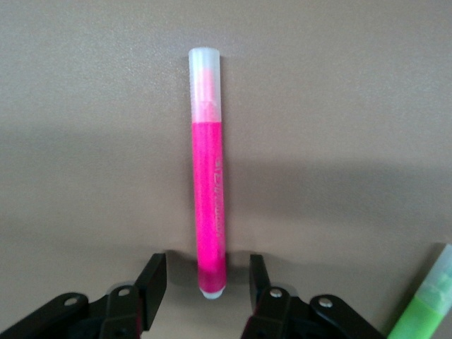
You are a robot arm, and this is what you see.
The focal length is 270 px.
(1) Sanity check: how long is the magenta pen at (210,205) really? (in millimetres)
Solution: 130 millimeters.
(2) Any idea how wide the magenta pen at (210,205) is? (in millimetres)
Solution: 15 millimeters.
